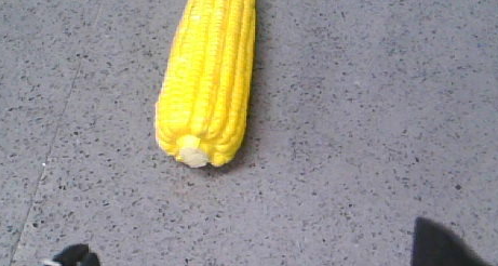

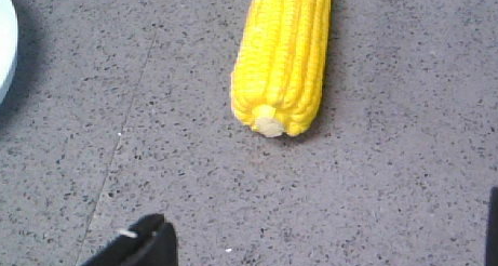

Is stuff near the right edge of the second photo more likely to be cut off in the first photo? no
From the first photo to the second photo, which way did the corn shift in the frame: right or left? right
